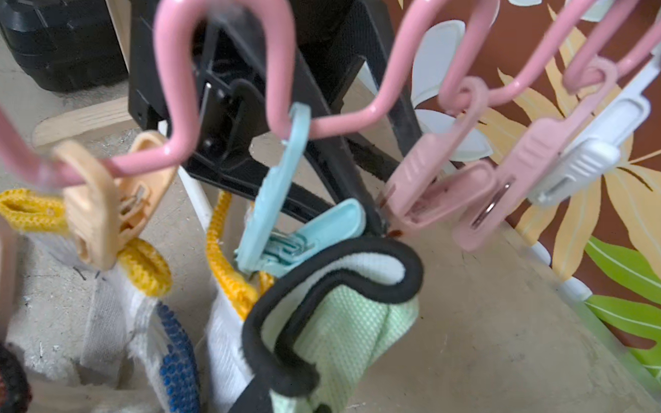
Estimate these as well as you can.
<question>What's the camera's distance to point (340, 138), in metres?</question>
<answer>Around 0.110 m</answer>
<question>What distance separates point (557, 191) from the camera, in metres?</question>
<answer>Around 0.143 m</answer>
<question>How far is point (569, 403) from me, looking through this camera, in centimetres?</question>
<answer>Around 28.6 cm</answer>
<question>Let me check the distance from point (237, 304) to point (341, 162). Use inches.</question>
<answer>Around 2.3 in</answer>
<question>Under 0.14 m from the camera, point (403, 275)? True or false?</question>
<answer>True</answer>
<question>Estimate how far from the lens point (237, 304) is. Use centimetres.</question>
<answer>Around 11.3 cm</answer>
